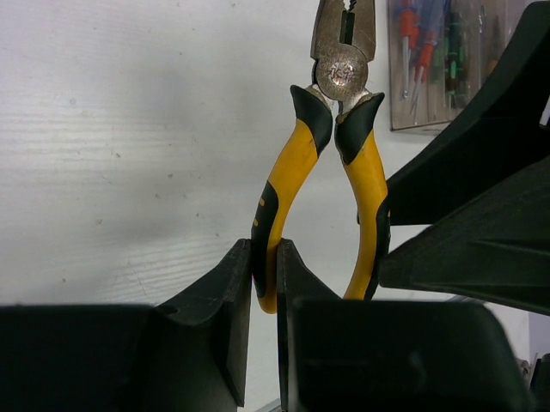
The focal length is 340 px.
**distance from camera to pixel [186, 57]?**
~8.6 inches.

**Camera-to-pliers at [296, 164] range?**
~4.9 inches.

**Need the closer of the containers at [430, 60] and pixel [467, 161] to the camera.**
Pixel [467, 161].

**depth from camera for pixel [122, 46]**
~7.6 inches.

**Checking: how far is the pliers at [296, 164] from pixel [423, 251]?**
~2.2 inches.

